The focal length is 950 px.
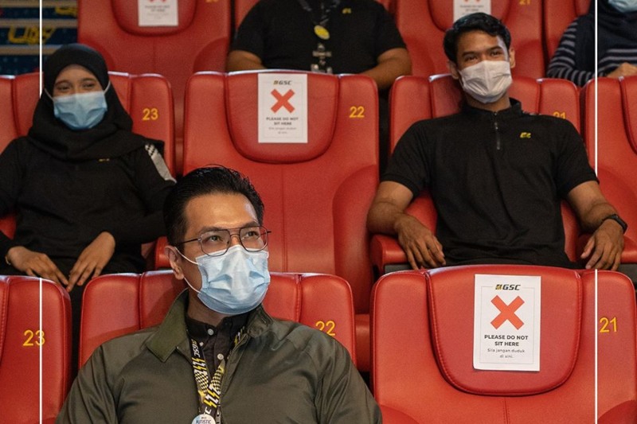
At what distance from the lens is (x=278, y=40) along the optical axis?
3035 millimetres

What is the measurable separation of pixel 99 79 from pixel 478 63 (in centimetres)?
99

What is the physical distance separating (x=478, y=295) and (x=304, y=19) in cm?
158

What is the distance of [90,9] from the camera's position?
3.15m

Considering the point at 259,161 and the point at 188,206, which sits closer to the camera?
the point at 188,206

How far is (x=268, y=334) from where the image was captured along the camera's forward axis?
5.26 ft

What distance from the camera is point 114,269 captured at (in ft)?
7.36

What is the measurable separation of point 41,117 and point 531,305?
136cm

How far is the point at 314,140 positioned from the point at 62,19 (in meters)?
1.61

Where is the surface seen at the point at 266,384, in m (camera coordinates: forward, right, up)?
(1.54, -0.08, -0.28)

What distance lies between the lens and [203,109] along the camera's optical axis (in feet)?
7.97

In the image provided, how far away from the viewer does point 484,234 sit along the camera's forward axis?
90.9 inches

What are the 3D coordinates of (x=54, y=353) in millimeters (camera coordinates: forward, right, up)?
(1693, -469, -252)

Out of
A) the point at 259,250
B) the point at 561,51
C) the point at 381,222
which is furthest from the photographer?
the point at 561,51

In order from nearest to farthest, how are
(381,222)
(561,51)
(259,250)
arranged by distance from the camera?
1. (259,250)
2. (381,222)
3. (561,51)

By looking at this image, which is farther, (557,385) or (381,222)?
(381,222)

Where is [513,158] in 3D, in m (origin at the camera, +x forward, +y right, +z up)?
(2.40, 0.49, 0.13)

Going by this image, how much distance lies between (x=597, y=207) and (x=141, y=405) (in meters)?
1.25

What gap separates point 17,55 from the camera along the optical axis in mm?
3514

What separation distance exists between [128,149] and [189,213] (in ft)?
2.70

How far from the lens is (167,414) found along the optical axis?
4.95 ft

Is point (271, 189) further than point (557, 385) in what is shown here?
Yes

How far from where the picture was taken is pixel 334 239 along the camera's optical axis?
239 centimetres
